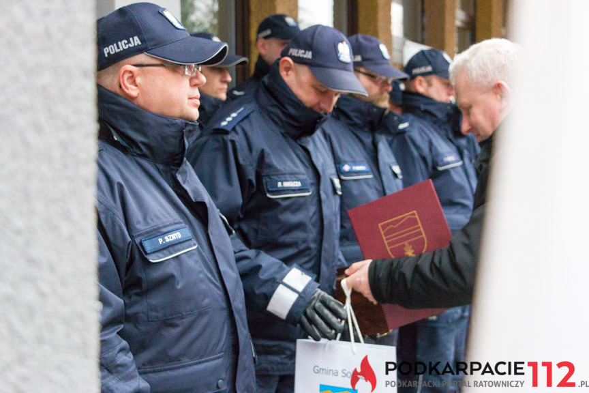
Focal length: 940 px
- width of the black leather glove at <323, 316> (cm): 11
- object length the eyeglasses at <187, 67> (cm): 16
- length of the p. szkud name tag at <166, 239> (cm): 11
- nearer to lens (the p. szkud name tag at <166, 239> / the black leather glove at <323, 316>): p. szkud name tag
